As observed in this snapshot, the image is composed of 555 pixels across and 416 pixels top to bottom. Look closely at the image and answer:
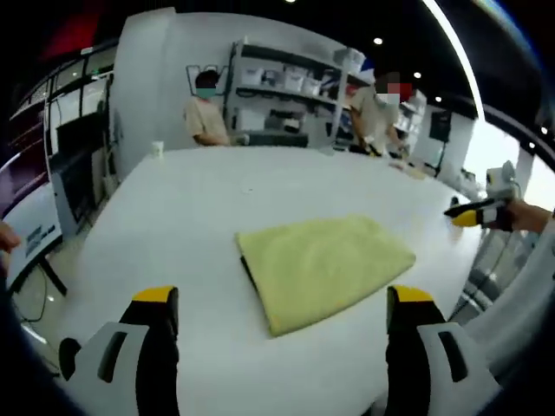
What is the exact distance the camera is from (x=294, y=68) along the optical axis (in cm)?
238.0

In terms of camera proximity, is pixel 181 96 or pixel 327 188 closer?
pixel 327 188

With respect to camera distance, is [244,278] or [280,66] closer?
[244,278]

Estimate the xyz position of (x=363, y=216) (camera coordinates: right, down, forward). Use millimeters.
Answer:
(248, 24, 522)

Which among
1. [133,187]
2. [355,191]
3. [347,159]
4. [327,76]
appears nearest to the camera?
[133,187]

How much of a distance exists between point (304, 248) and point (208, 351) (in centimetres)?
26.7

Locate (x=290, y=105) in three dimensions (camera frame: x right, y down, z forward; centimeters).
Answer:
(13.2, -169.4, 270.4)

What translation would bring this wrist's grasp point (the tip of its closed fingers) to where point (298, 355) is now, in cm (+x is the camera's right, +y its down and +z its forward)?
(2.5, 14.4, 6.1)

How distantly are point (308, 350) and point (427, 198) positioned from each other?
40.97 inches

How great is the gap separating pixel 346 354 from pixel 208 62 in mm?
3005

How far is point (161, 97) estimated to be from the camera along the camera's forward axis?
5.644ft

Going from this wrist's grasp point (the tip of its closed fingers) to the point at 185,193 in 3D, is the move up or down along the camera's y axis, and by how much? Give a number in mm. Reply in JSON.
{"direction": "up", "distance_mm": 95}

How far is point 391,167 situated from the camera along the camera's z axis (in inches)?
51.13

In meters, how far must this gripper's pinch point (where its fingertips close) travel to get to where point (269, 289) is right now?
0.17

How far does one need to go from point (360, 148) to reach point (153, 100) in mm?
2529

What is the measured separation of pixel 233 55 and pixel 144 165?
2.34 m

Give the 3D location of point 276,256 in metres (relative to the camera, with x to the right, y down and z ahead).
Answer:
(-0.011, 0.091, 0.343)

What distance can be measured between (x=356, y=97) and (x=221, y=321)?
1970 mm

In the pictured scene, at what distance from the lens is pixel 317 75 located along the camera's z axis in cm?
258.8

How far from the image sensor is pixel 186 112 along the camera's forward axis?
1.29 m

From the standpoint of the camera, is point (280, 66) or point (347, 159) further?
point (280, 66)

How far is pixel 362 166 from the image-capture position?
108.7 cm

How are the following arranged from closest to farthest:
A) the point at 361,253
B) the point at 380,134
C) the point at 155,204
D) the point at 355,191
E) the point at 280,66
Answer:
1. the point at 361,253
2. the point at 155,204
3. the point at 355,191
4. the point at 380,134
5. the point at 280,66

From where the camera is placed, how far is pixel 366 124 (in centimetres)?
149.9

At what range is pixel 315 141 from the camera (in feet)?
7.67

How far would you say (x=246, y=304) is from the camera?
249mm

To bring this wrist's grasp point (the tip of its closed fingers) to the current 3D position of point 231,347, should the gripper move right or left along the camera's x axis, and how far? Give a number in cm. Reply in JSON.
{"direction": "left", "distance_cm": 6.3}
